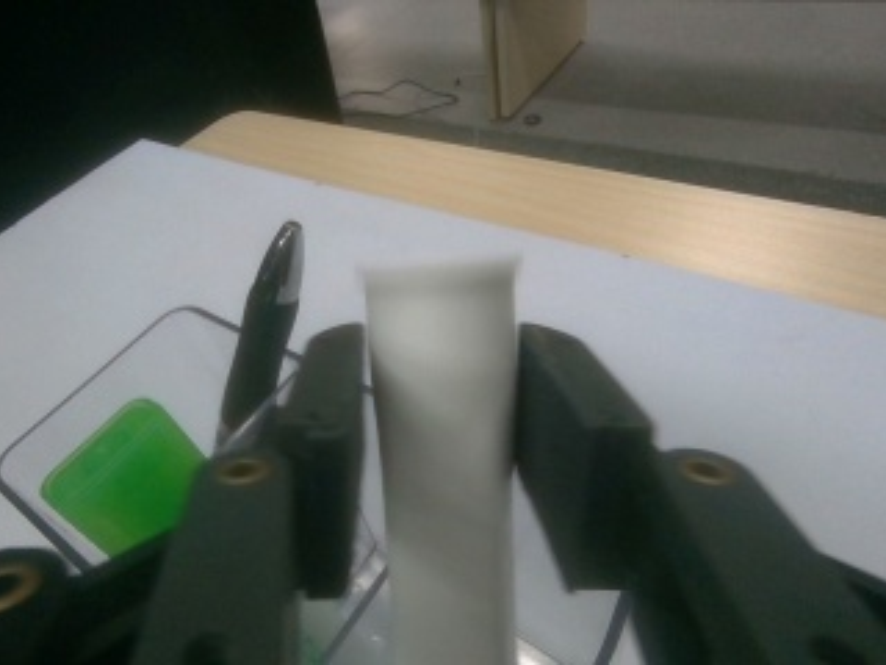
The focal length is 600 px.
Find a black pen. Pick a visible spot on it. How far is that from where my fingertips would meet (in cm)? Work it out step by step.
Where the fingertips would meet: at (434, 367), depth ≈ 11.2 cm
Black pen: at (264, 325), depth ≈ 12.9 cm
Forward = object depth - fingertip depth = 12.9 - 11.2 = 1.7 cm
Right of the fingertips ≈ -3.5 cm
Down from the fingertips ≈ -0.8 cm
Distance = √(forward² + right² + down²) = √(1.7² + (-3.5)² + (-0.8)²) = 4.0 cm
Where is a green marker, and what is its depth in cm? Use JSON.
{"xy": [123, 469], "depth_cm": 10.5}
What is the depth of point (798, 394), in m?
0.223
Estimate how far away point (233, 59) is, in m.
1.084
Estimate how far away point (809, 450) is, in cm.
20.7
